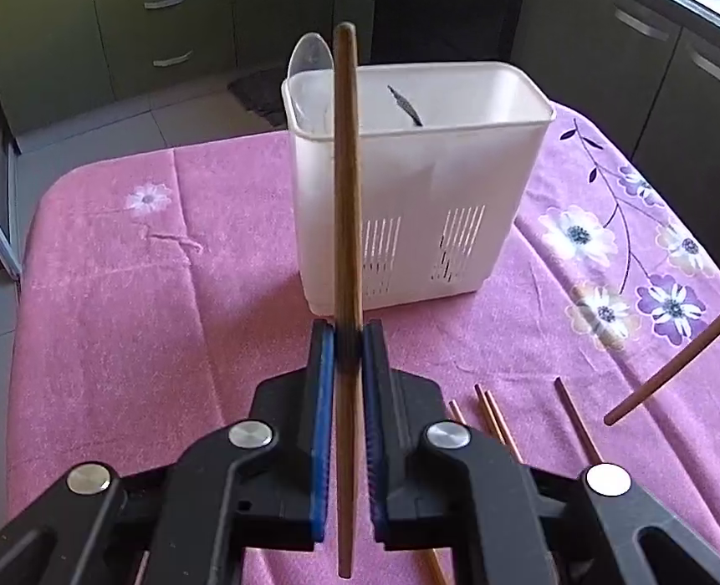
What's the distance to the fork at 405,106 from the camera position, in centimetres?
Looks like 28.6 centimetres.
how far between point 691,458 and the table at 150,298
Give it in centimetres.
My estimate is 40.7 centimetres.
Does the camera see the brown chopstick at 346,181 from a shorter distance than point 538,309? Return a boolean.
true
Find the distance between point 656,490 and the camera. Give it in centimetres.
Its depth is about 28.4 centimetres.
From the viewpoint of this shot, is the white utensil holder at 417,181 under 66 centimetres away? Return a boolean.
true
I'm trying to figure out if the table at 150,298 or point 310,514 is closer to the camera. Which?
Point 310,514, it seems.
